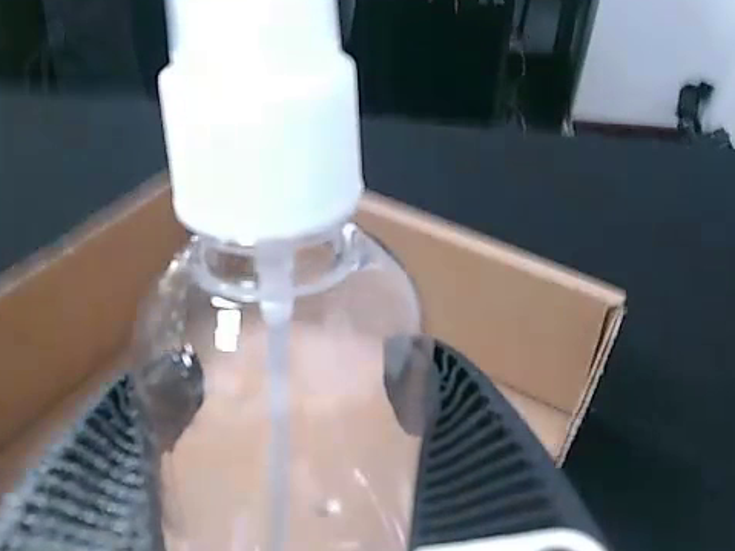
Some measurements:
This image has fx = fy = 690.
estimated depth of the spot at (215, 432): 4 inches
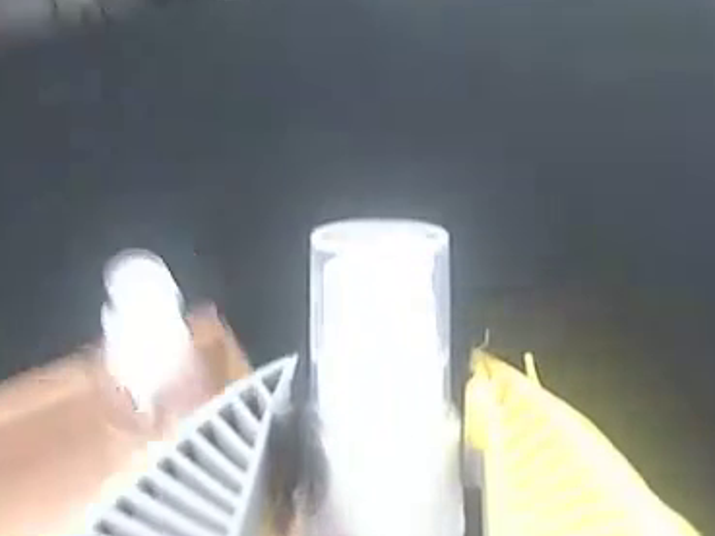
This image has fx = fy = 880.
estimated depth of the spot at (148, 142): 20 inches
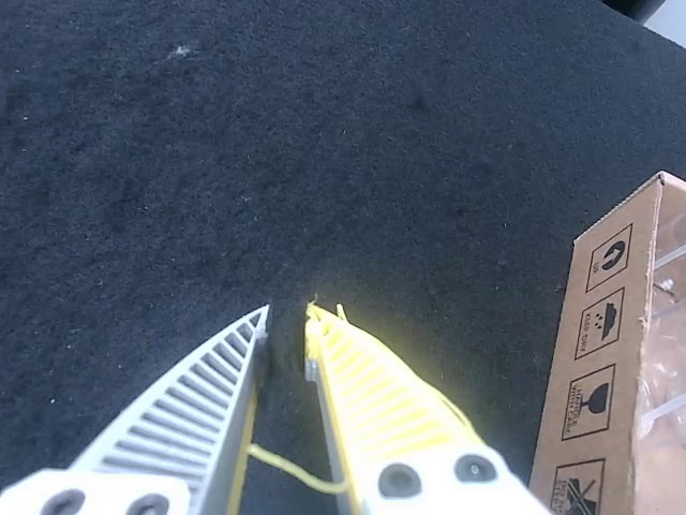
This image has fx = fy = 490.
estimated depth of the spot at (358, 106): 10 inches
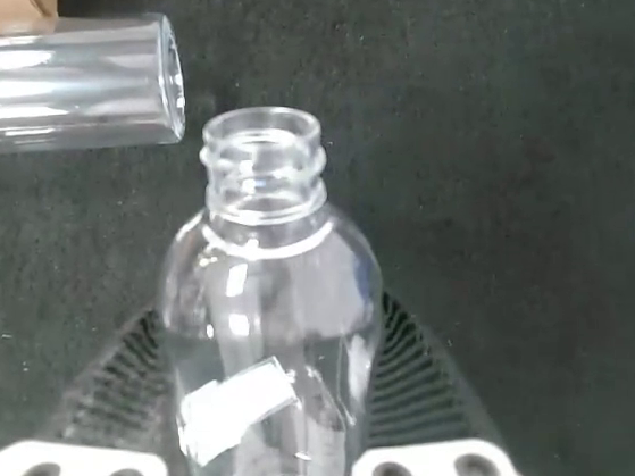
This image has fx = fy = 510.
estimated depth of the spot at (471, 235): 8 inches
